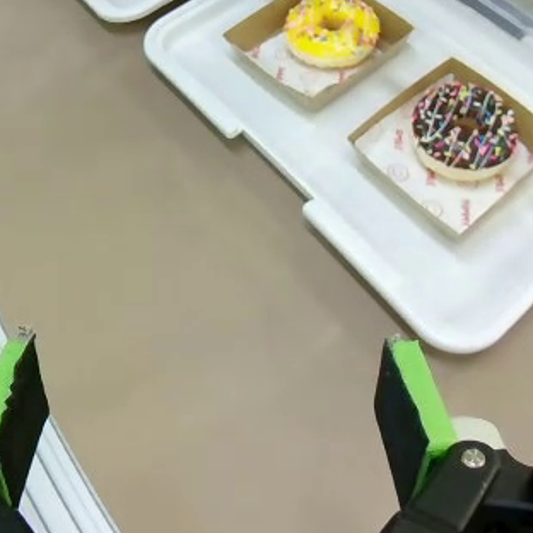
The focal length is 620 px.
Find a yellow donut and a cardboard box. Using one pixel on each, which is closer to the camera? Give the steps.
Yellow donut: pixel (333, 31), depth: about 57.9 cm
Cardboard box: pixel (450, 204), depth: about 47.8 cm
Depths: 47.8 < 57.9
Answer: cardboard box
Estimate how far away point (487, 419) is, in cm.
38.6
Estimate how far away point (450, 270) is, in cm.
44.9
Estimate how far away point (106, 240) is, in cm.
54.0
